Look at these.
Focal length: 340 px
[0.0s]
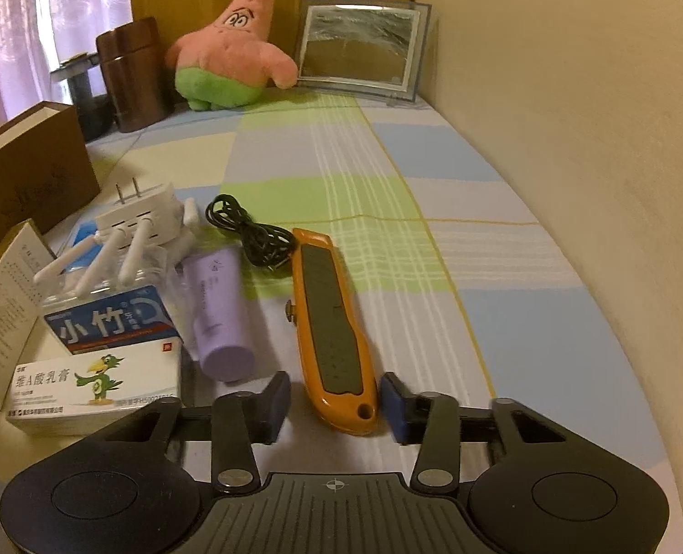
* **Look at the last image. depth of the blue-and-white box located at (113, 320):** 5.9 inches
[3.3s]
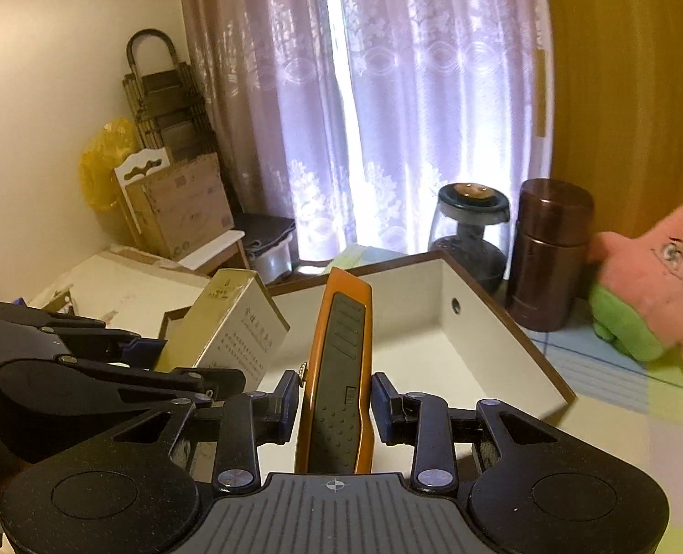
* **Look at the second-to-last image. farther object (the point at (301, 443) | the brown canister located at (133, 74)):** the brown canister located at (133, 74)
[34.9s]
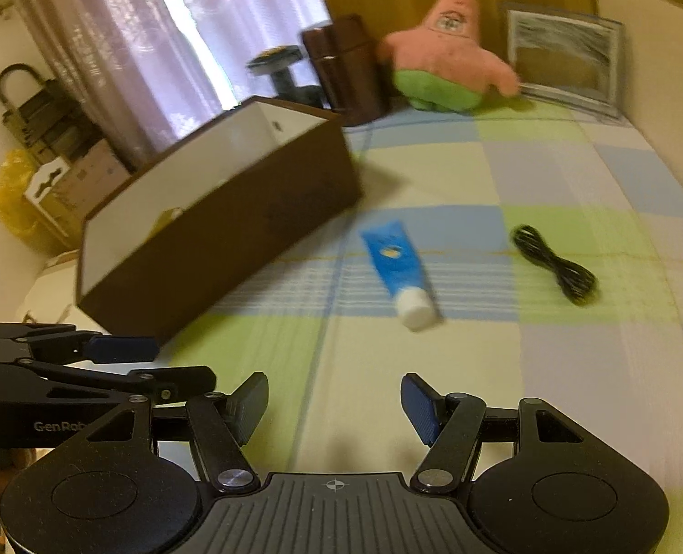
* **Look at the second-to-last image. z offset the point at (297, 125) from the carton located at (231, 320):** 54.0 inches
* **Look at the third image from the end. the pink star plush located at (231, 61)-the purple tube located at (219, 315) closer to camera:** the purple tube
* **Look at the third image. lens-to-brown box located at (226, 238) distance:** 13.2 inches
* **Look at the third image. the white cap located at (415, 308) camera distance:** 10.2 inches
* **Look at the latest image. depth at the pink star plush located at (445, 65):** 16.4 inches
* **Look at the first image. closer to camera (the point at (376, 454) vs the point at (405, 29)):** the point at (376, 454)
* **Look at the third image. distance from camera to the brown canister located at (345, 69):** 18.9 inches
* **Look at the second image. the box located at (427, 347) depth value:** 16.8 inches
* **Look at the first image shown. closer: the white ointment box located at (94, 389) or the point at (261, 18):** the white ointment box located at (94, 389)
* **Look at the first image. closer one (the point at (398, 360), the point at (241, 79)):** the point at (398, 360)
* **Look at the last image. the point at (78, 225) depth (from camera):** 49.7 inches
